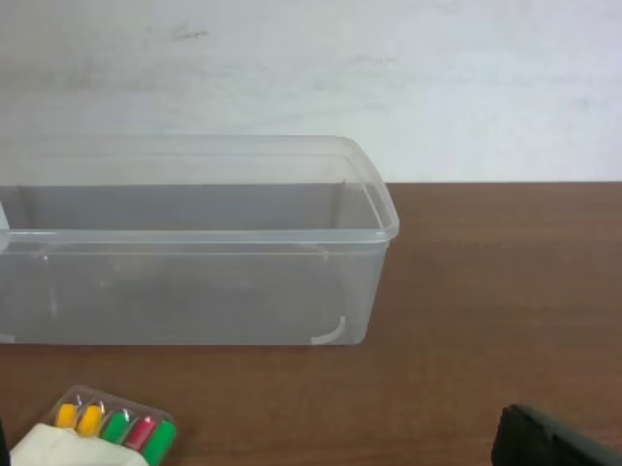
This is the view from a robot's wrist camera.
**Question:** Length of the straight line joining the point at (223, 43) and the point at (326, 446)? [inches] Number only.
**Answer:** 16.9

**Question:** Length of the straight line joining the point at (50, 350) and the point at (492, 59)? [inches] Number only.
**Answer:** 21.1

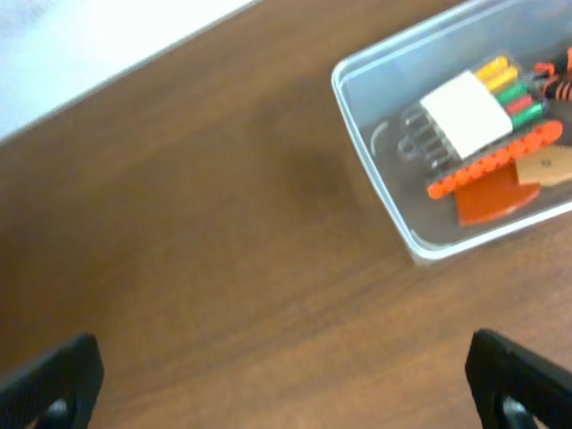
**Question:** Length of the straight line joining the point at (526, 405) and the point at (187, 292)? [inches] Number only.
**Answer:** 14.7

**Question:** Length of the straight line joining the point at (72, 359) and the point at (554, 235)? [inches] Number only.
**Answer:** 15.1

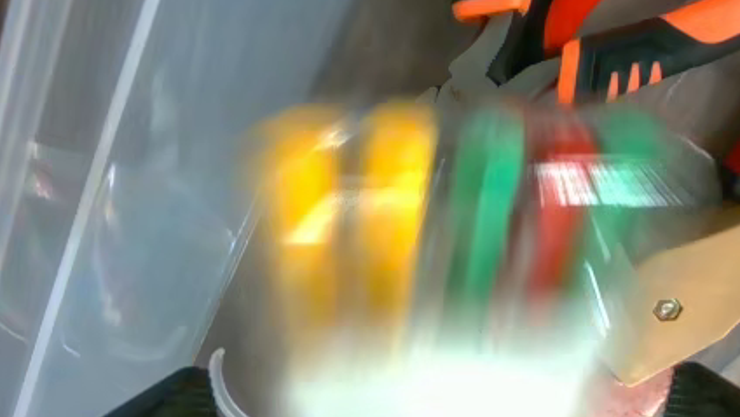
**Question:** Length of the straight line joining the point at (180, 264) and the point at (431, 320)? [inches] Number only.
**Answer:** 4.2

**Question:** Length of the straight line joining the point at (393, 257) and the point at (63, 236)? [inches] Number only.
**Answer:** 5.4

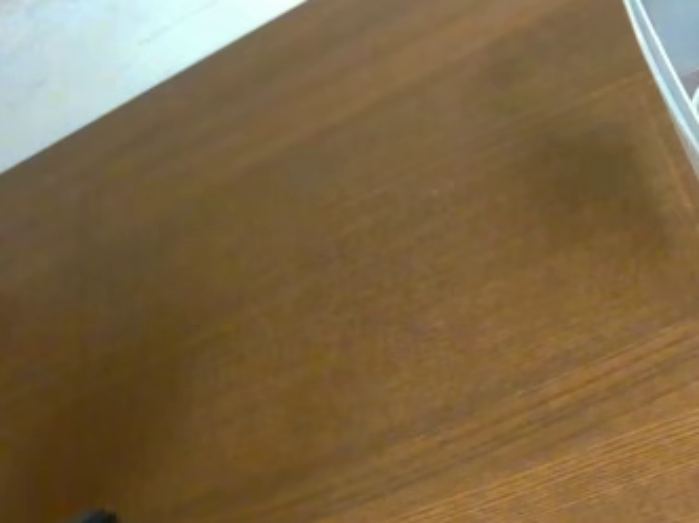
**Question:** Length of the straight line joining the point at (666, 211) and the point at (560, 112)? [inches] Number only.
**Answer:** 3.9

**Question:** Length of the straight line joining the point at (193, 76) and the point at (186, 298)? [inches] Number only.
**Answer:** 8.8

